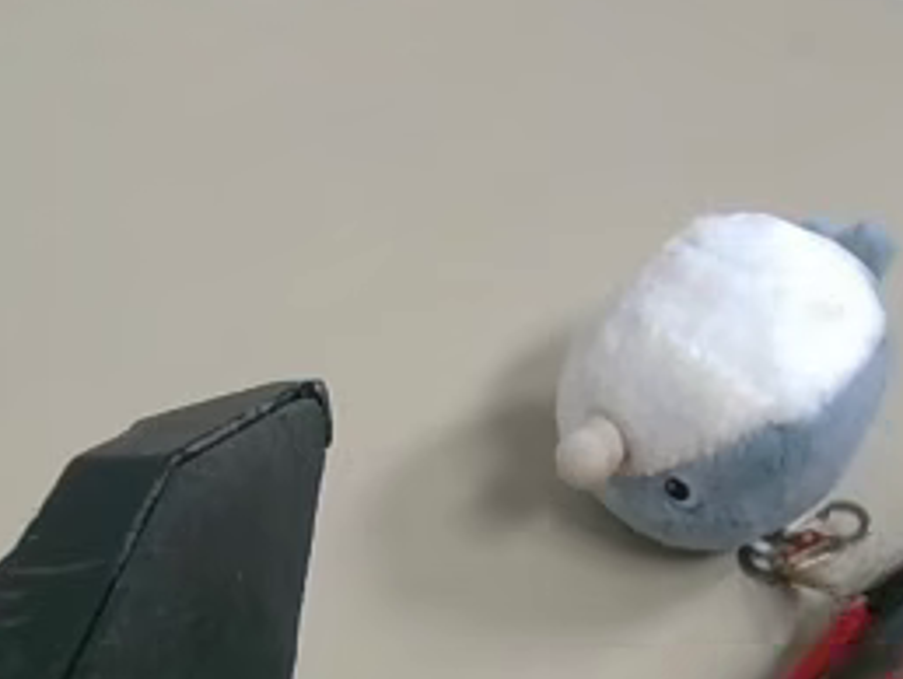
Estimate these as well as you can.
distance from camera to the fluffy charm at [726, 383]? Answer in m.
roughly 0.278 meters
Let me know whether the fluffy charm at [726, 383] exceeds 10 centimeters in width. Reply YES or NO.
NO
